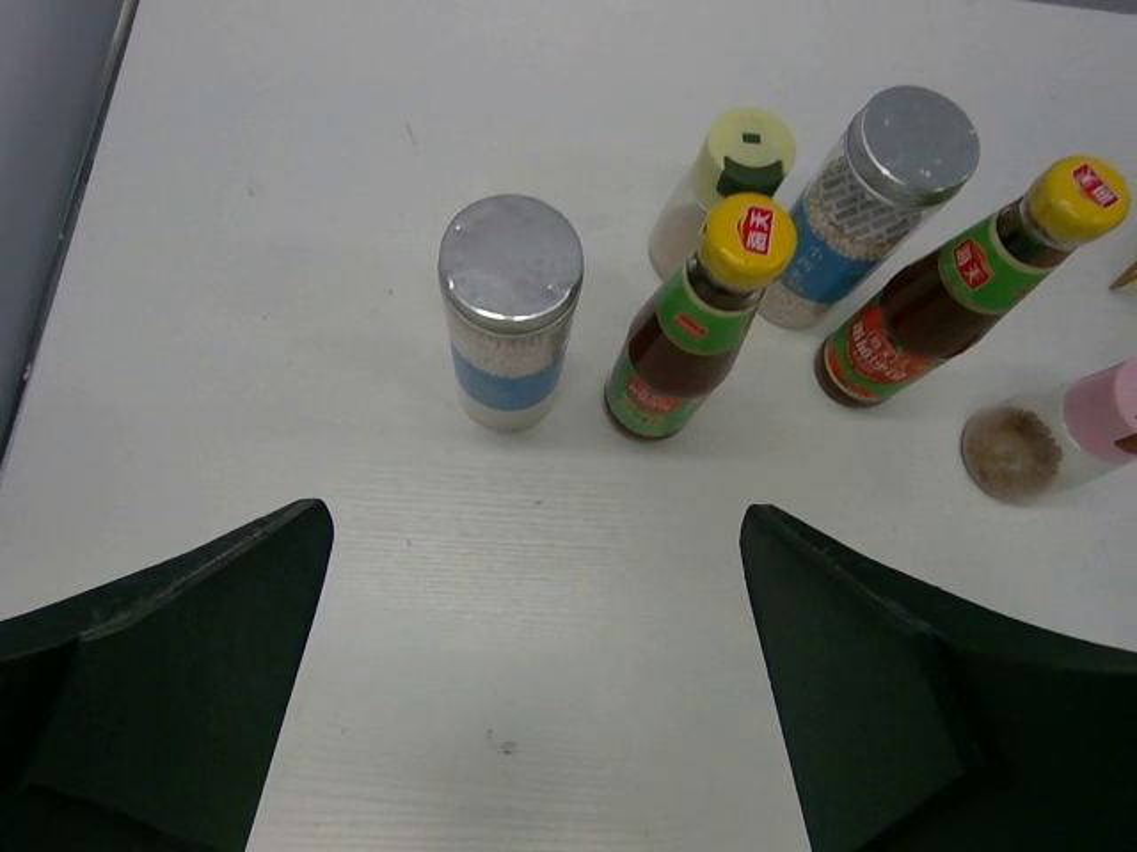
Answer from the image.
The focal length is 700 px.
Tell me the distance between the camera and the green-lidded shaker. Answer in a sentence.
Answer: The green-lidded shaker lies at roughly 34.2 centimetres from the camera.
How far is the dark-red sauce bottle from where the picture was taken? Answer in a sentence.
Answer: Relative to the camera, the dark-red sauce bottle sits at a depth of 26.9 centimetres.
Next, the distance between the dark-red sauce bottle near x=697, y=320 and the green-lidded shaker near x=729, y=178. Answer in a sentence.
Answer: distance from the dark-red sauce bottle to the green-lidded shaker is roughly 11.5 centimetres
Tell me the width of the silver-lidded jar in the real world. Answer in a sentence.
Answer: The width of the silver-lidded jar is 5.3 centimetres.
